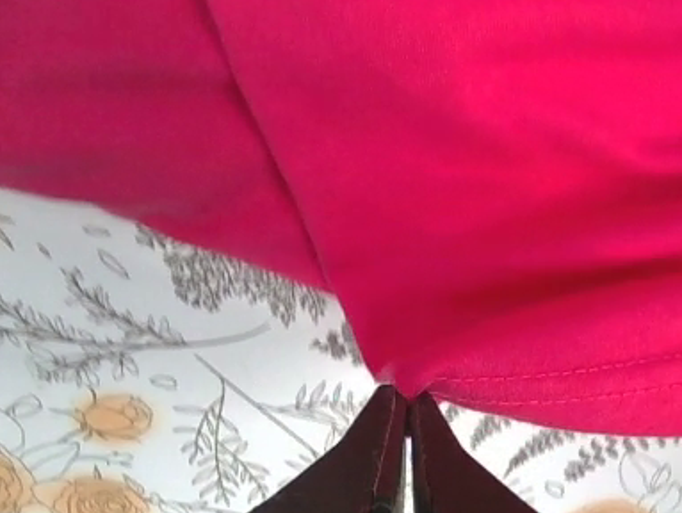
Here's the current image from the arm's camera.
Along the optical axis, what's the offset from the point at (244, 57) to the point at (171, 319) (centimetres)?
Answer:
The depth offset of the point at (171, 319) relative to the point at (244, 57) is 4.6 centimetres.
Along the optical axis, what's the offset from the point at (397, 43) to the point at (501, 321) (centimetres)?
Answer:
The depth offset of the point at (501, 321) relative to the point at (397, 43) is 2.4 centimetres.
Can you tell how far the point at (164, 180) is from the camera (centimetres)?
Answer:
In camera coordinates, the point at (164, 180) has a depth of 15.8 centimetres.
Checking: how far is the point at (171, 319) from the point at (164, 180) (centimetres)?
Answer:
The distance of the point at (171, 319) from the point at (164, 180) is about 4.6 centimetres.
